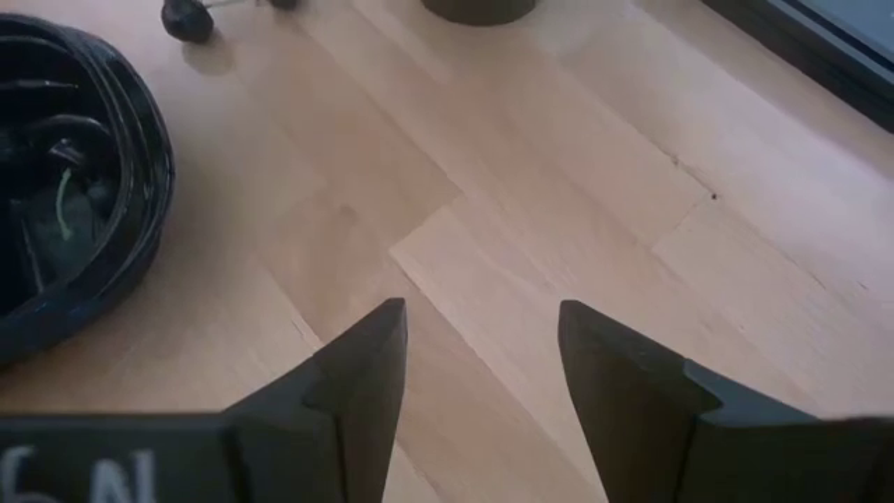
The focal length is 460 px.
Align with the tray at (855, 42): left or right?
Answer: right
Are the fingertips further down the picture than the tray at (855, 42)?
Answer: yes
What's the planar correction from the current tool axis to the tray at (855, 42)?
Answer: right 21cm / up 8cm
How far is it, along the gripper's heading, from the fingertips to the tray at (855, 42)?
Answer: 17cm
